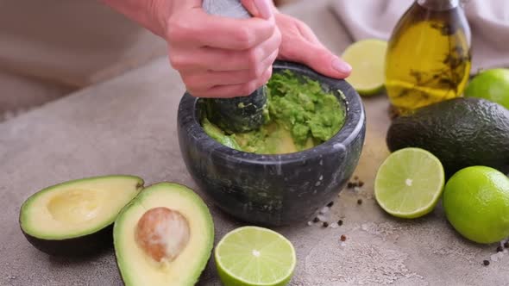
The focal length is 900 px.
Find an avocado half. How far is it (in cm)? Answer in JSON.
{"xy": [77, 214], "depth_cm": 60.2}
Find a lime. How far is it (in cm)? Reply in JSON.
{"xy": [409, 183], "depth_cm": 64.4}
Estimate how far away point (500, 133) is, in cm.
64.3
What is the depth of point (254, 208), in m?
0.605
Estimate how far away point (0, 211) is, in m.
0.658
